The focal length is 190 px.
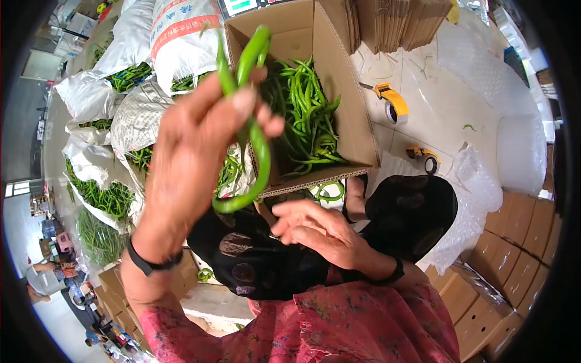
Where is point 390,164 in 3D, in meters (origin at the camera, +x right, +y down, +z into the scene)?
(0.384, -0.025, 0.592)

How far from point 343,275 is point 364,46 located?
0.822 meters

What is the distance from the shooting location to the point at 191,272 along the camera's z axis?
29.48 inches

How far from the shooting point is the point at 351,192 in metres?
0.597

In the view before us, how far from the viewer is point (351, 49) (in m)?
0.575

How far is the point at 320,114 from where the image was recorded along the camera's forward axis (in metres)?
0.438

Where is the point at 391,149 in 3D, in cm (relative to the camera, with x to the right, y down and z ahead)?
(40.8, -8.2, 61.7)

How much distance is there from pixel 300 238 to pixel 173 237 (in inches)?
5.26

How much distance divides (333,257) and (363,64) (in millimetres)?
726

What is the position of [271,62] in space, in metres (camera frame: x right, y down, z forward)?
(-0.037, -0.336, 0.505)

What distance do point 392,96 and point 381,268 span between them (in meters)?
0.574

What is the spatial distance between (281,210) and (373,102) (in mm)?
617

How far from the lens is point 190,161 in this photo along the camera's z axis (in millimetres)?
105

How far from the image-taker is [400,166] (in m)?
0.579

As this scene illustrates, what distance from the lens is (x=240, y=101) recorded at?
12.2 centimetres

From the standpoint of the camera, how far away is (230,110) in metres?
0.120

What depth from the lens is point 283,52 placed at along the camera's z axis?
44.0 centimetres
